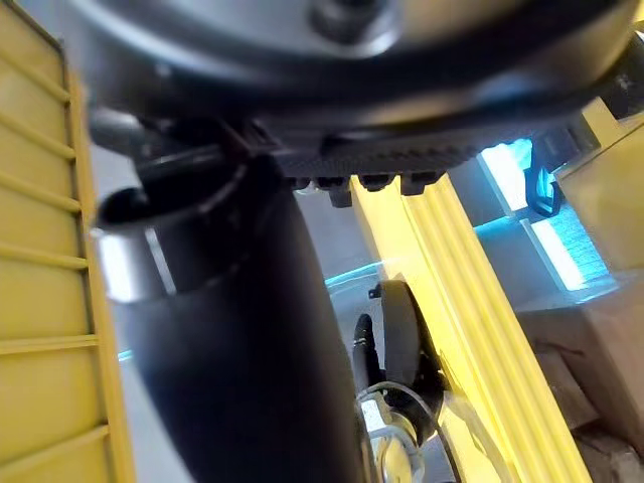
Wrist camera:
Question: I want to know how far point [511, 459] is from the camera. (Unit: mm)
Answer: approximately 211 mm

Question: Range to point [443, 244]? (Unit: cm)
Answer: approximately 23.2 cm

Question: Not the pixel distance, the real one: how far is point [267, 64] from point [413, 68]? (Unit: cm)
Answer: approximately 2.2 cm

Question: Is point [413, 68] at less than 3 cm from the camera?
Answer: no

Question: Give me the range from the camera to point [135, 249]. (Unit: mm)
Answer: approximately 49 mm

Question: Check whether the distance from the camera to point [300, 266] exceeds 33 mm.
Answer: yes

